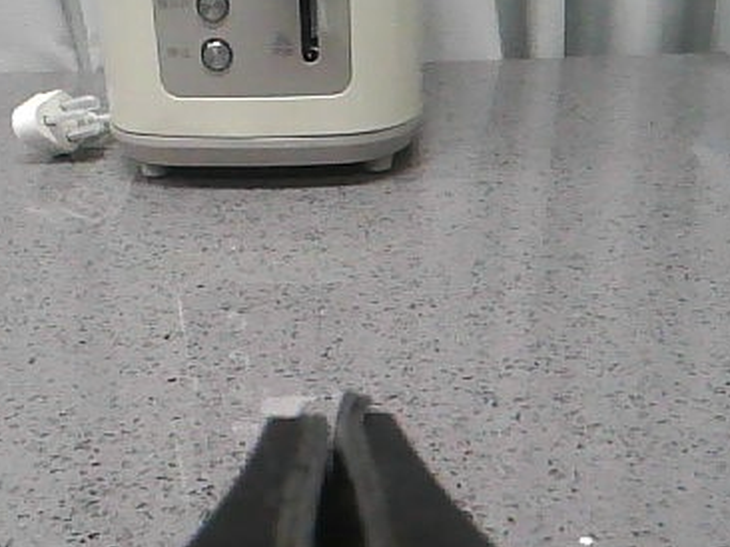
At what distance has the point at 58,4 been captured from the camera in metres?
0.65

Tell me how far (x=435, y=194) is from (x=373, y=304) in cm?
11.0

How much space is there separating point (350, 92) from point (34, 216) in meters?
0.15

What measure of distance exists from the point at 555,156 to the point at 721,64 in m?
0.22

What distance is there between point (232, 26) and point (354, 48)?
0.05 m

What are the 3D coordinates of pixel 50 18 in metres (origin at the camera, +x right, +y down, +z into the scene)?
(-0.214, -0.173, 0.657)

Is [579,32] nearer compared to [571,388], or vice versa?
[571,388]

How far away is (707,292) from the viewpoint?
0.34 metres

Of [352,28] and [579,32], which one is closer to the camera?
[352,28]

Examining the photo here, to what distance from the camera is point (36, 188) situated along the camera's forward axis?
45.2 cm

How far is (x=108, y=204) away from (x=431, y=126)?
7.32 inches

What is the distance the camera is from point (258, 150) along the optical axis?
1.415 feet

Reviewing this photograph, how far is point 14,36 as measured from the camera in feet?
2.17

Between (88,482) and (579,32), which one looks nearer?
(88,482)

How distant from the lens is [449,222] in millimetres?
405

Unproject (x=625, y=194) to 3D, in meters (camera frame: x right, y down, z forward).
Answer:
(0.113, -0.034, 0.430)

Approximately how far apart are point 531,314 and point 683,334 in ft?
0.16

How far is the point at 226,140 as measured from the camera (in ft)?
1.41

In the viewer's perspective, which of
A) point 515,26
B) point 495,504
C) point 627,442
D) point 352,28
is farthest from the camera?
point 515,26

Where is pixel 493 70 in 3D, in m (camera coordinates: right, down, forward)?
(0.085, -0.133, 0.646)

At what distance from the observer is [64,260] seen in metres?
0.38

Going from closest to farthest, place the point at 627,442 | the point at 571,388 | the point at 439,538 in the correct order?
the point at 439,538 → the point at 627,442 → the point at 571,388

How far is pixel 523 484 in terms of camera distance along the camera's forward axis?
249mm
